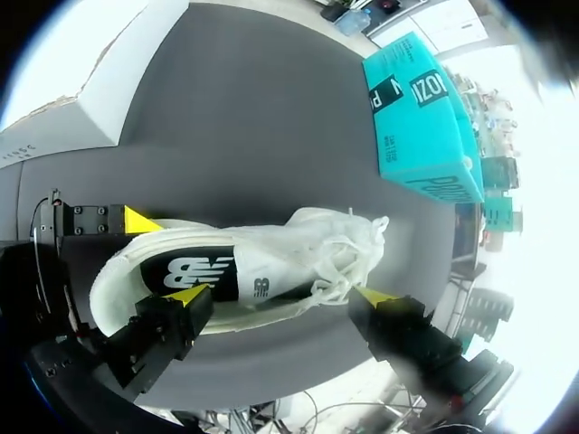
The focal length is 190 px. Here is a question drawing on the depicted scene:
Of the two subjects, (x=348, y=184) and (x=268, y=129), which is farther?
(x=348, y=184)

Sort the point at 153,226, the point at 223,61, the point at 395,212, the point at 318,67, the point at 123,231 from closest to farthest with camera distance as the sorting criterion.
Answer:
the point at 123,231 → the point at 153,226 → the point at 223,61 → the point at 318,67 → the point at 395,212

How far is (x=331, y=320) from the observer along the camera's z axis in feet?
0.848

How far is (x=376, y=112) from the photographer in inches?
11.02

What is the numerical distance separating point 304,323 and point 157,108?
12.88 inches

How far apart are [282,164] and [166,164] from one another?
130mm

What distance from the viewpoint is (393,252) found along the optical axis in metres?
0.320

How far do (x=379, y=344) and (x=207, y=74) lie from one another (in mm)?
294

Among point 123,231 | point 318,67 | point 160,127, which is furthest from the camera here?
point 318,67

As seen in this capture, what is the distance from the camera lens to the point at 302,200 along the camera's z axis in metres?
0.229

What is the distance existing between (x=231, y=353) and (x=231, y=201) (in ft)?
0.629

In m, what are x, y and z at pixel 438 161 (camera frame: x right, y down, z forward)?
(0.210, -0.078, 0.187)

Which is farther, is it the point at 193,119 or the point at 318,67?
the point at 318,67

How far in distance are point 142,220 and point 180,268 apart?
1.91 inches

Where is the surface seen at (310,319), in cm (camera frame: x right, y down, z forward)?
(3.8, 14.2, 24.1)

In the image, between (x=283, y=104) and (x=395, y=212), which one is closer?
(x=283, y=104)

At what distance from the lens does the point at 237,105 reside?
0.191 meters

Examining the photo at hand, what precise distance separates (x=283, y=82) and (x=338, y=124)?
102mm

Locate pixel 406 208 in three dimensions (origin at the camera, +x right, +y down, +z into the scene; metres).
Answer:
(0.256, -0.022, 0.337)

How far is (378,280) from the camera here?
0.302 metres

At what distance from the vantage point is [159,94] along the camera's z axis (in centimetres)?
15.0

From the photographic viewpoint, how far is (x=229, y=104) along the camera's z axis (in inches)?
7.36

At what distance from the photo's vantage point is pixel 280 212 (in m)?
0.217
